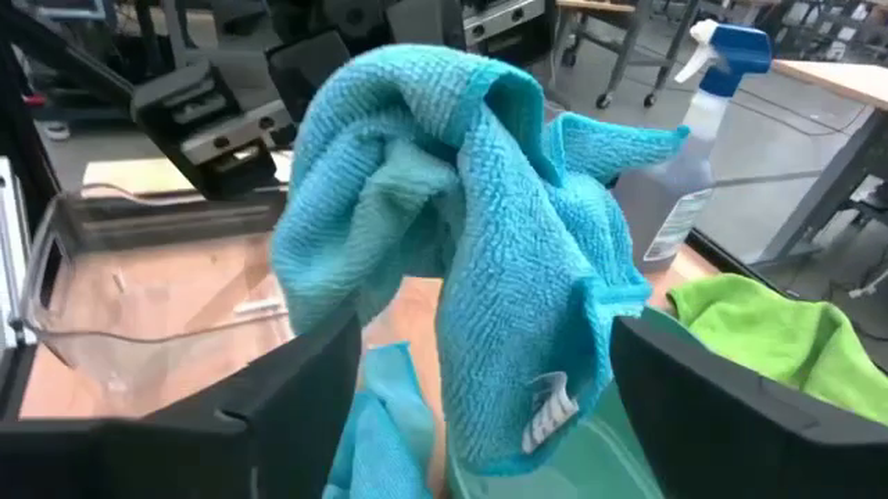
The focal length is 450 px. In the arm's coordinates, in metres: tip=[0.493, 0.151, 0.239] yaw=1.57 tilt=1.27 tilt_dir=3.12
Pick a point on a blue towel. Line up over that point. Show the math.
Blue towel: at (451, 193)
Going straight down, the gripper lands at: (489, 328)
Error right in the image ≈ -0.012 m
Error up in the image ≈ 0.020 m
Image right, in the arm's axes = (cos(yaw), sin(yaw)) = (cos(1.57), sin(1.57)) = (0.001, 1.000)
Image up, in the arm's axes = (-sin(yaw), cos(yaw)) = (-1.000, 0.001)
Move = error right × image right + error up × image up = -0.012 × (0.001, 1.000) + 0.020 × (-1.000, 0.001) = (-0.020, -0.012) m
Target = tip + move = (0.493, 0.151) + (-0.020, -0.012) = (0.473, 0.139) m
Distance to move = √((-0.020)² + (-0.012)²) = 0.023 m
Already lined up (within 0.02 m)? 0.023 ≥ 0.02, so no
